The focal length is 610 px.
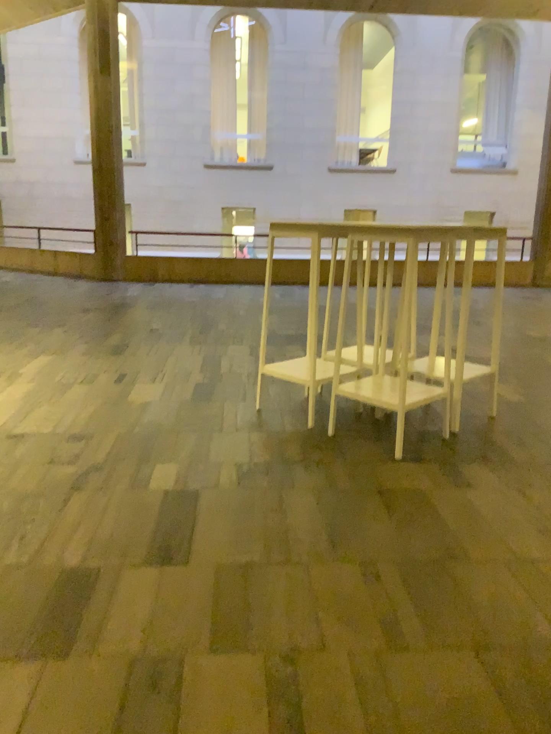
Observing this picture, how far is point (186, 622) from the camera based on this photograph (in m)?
1.80

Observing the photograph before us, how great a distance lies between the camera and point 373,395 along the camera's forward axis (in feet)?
11.5

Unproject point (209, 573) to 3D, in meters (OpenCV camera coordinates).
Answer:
(-0.22, 0.72, 2.05)

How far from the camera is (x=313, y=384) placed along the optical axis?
12.2 feet

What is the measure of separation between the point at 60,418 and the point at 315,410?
152cm

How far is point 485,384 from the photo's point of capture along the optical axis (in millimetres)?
4301

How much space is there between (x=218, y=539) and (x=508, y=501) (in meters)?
1.24

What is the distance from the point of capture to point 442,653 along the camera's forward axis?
170 centimetres

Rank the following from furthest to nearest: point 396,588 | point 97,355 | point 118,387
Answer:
point 97,355
point 118,387
point 396,588

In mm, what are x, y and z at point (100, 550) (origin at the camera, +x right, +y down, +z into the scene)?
(-622, 686, 2174)

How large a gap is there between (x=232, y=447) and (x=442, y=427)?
3.98 ft

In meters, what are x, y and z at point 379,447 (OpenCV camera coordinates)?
(0.55, 0.47, 3.22)

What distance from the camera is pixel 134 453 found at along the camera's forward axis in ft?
10.00

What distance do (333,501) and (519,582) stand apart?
0.81 meters

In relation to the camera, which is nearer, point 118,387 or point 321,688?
point 321,688

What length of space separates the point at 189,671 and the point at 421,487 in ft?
4.77

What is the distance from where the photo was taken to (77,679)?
1.58 meters

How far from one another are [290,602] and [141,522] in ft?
2.47

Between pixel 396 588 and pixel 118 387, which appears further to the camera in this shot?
pixel 118 387

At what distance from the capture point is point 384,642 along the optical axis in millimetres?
1734

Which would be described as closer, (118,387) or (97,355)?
(118,387)

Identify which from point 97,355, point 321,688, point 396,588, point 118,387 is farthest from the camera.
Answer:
point 97,355

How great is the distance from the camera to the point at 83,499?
2.56 m
